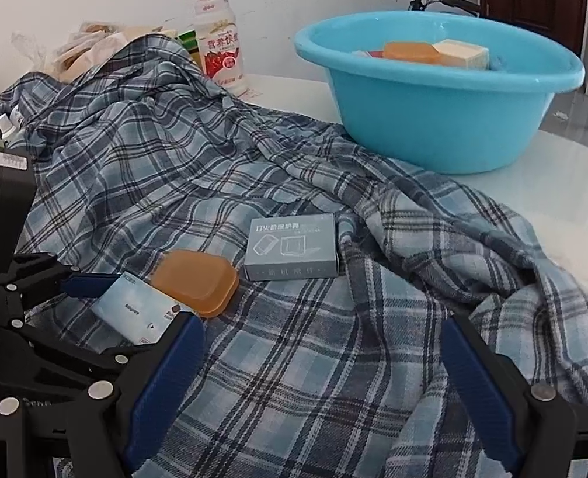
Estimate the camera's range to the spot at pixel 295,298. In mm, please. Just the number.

237

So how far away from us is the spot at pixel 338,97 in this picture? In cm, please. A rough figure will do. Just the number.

32

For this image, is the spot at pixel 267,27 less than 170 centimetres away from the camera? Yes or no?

yes

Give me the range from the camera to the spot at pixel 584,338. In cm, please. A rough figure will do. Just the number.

14

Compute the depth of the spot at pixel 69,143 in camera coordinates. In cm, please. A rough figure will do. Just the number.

36

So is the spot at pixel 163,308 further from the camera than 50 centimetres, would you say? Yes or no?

no

